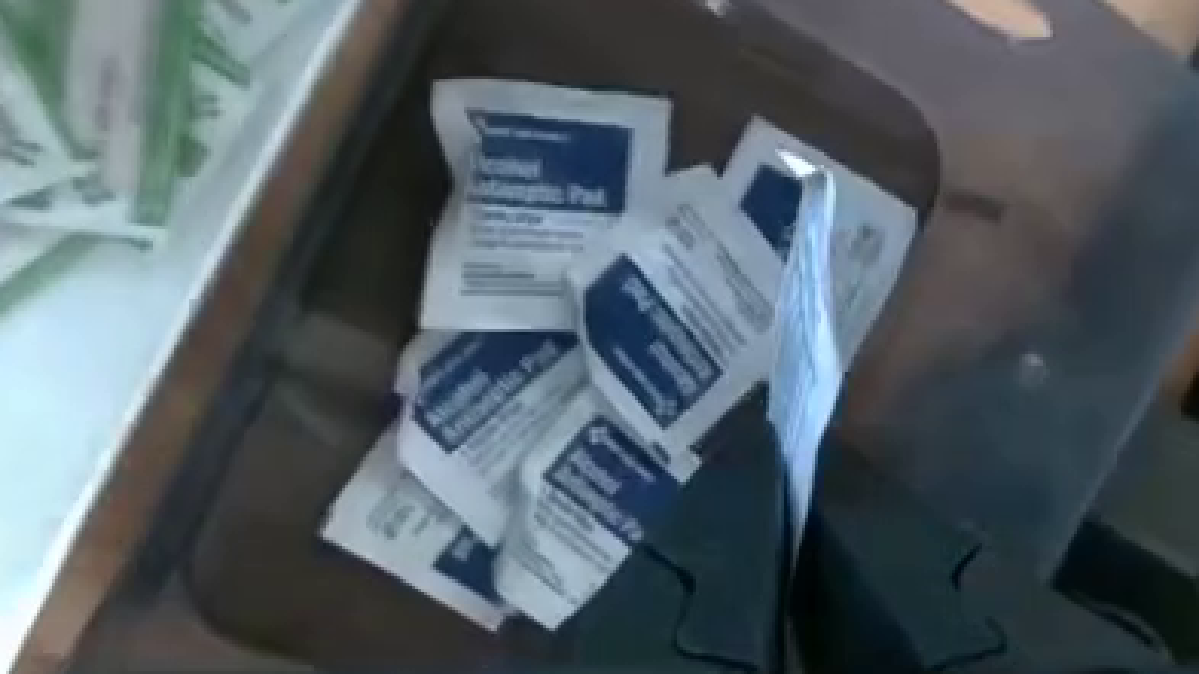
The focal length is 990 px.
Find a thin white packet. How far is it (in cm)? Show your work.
Pixel: (559, 150)
Edges: (539, 326), (553, 86)
Span in the image = sqrt((553 - 539)^2 + (326 - 86)^2) = 240 px
Actual span: about 5.0 cm
Depth = focal length * actual span / span in the image = 990 * 5.0 / 240 = 20.6 cm
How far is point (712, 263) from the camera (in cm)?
21.6
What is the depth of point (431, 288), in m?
0.199
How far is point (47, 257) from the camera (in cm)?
18.0
